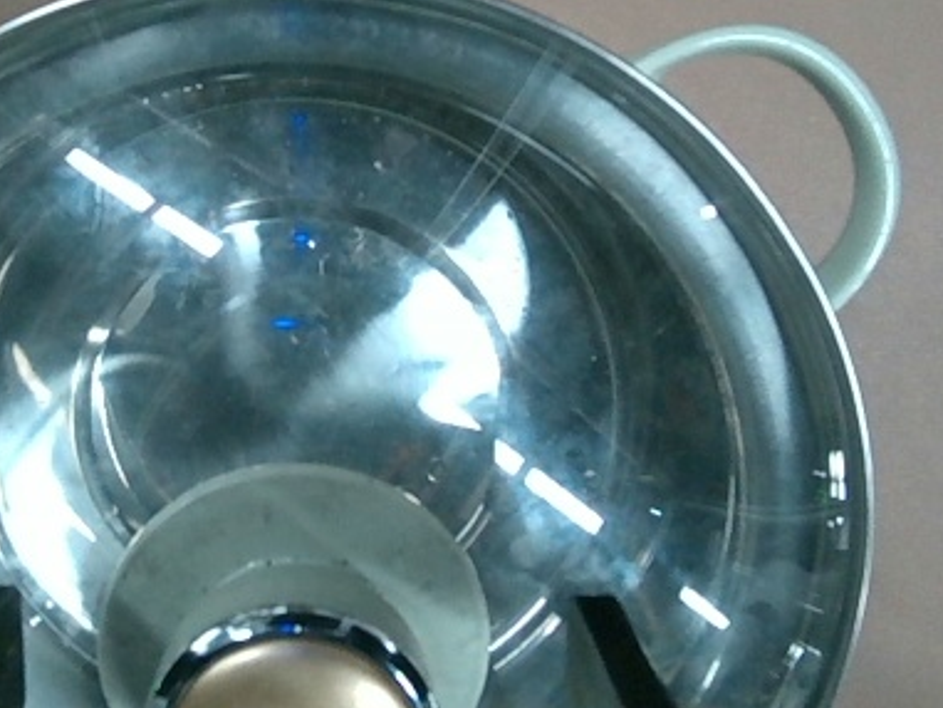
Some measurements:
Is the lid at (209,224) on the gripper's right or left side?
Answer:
left
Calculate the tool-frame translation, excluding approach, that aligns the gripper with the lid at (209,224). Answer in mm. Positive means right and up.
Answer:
(-28, 70)
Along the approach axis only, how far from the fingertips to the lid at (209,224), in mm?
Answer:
93
